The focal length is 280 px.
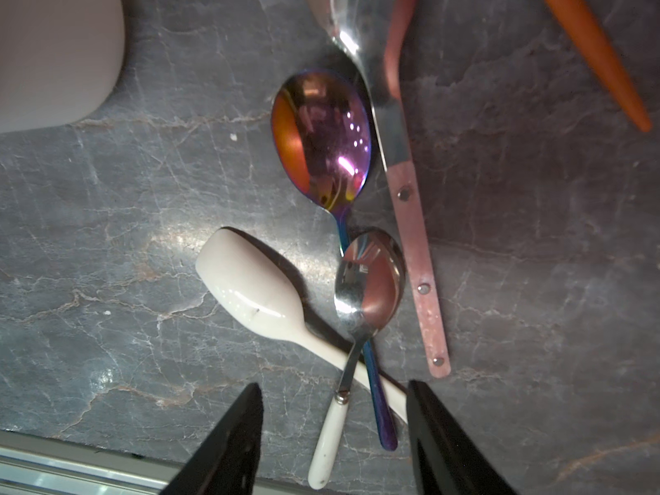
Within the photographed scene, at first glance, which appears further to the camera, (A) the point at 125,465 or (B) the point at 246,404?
(A) the point at 125,465

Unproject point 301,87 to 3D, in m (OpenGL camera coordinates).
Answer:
(-0.010, 0.053, -0.098)

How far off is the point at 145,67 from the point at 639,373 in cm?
29.6

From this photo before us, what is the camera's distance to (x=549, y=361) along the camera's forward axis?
0.525 ft

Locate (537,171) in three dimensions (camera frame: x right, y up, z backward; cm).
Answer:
(9.4, 3.2, -12.3)

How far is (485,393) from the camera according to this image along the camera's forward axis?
6.76 inches

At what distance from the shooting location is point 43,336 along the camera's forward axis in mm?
177

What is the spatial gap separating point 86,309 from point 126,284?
3.3 cm

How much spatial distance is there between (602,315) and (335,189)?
15.9cm

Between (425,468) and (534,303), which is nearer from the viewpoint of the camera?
(425,468)

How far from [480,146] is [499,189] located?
0.021m

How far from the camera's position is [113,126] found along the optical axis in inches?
5.02

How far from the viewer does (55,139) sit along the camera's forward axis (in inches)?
5.15

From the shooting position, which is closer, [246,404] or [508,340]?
[246,404]

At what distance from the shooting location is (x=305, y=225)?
0.461ft

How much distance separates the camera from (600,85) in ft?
0.361

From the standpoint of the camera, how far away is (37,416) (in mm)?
204
